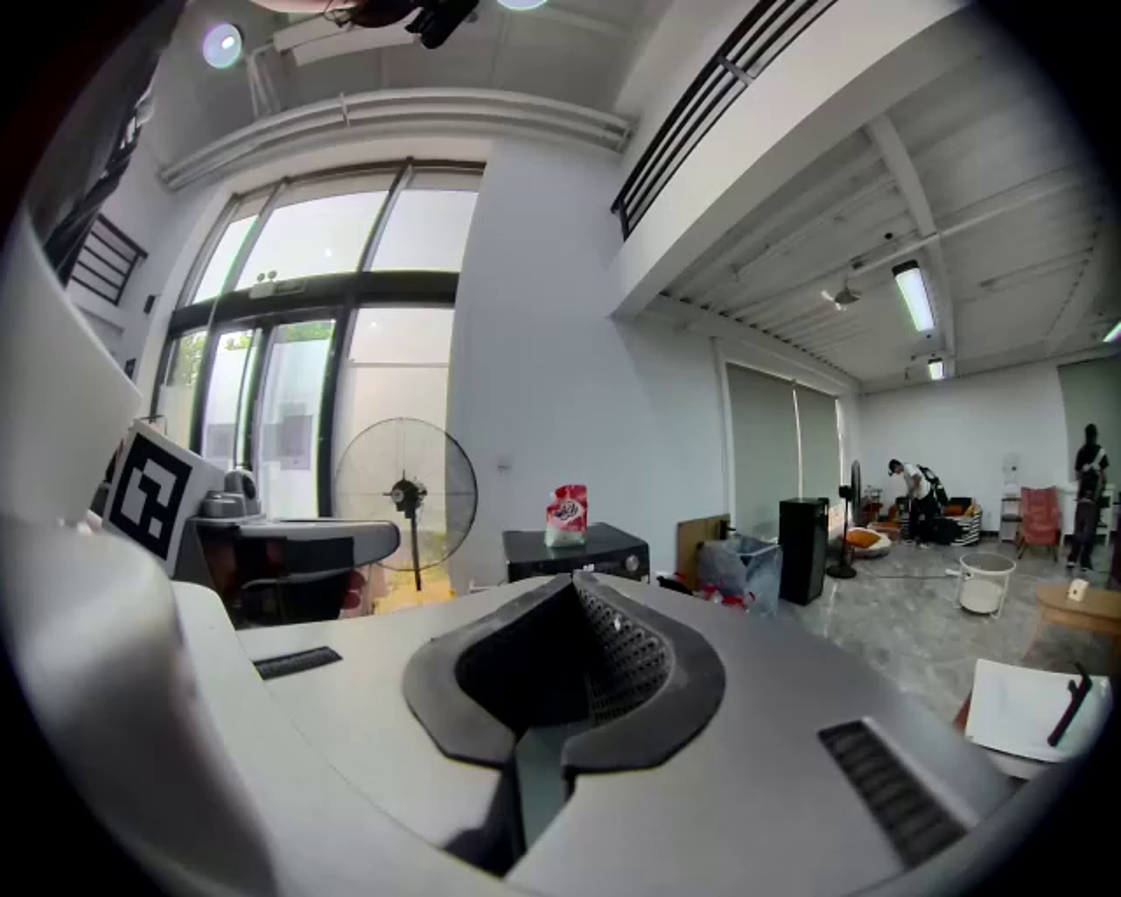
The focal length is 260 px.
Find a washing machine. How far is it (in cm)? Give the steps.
Location: (577, 554)
Opposite edges: (505, 554), (649, 550)
Apparent size = √((649 - 505)² + (554 - 550)²) = 144 px
True size ≈ 59.5 cm
Distance from the camera = focal length · true size / apparent size = 260 · 59.5 / 144 = 107.4 cm
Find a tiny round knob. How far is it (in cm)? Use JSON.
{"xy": [633, 563], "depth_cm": 102.8}
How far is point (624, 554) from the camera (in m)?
1.029
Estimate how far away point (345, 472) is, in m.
1.222
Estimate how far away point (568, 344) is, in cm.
186.0
